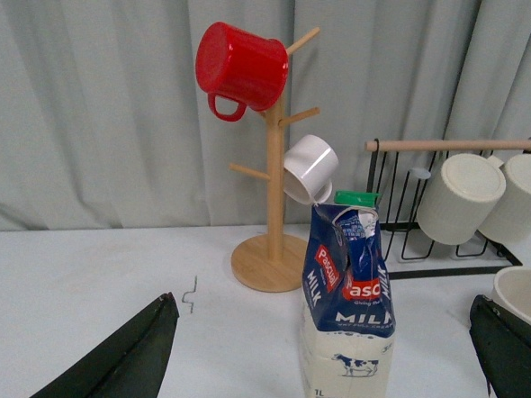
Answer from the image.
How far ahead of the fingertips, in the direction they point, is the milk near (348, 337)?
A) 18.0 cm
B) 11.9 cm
B)
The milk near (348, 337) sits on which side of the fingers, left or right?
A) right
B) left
A)
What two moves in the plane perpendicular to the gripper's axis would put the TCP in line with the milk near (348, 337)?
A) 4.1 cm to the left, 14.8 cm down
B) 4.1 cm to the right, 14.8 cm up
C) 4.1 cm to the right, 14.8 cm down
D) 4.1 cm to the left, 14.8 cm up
C)
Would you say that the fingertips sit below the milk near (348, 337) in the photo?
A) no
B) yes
A)
